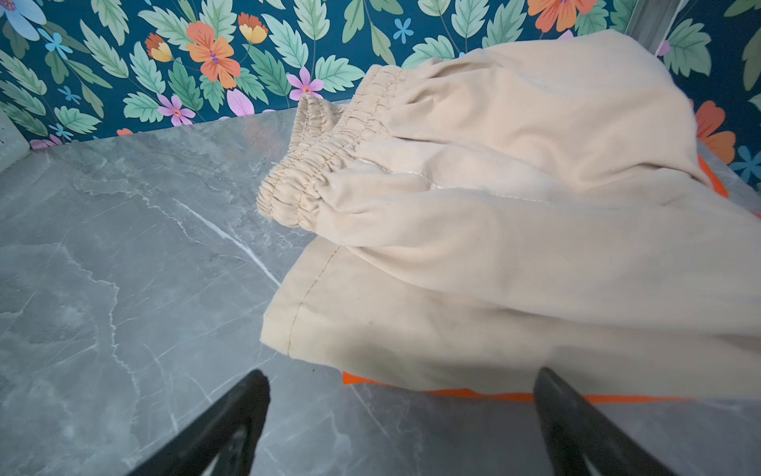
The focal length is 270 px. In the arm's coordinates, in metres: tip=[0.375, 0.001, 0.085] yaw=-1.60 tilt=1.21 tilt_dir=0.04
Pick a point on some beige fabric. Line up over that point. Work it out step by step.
Beige fabric: pixel (426, 308)
Where the gripper would land: (418, 420)
Offset right in the image ~ 0.012 m
Offset up in the image ~ 0.035 m
Image right, in the arm's axes = (cos(yaw), sin(yaw)) = (cos(-1.60), sin(-1.60)) = (-0.029, -1.000)
Image up, in the arm's axes = (-sin(yaw), cos(yaw)) = (1.000, -0.029)
Move = offset right * image right + offset up * image up = 0.012 * (-0.029, -1.000) + 0.035 * (1.000, -0.029) = (0.035, -0.013) m
Goal = tip + move = (0.375, 0.001) + (0.035, -0.013) = (0.410, -0.012) m
Length of the move = sqrt(0.035**2 + (-0.013)**2) = 0.037 m
Lined up to begin with (within 0.02 m)? 0.037 >= 0.02, so no
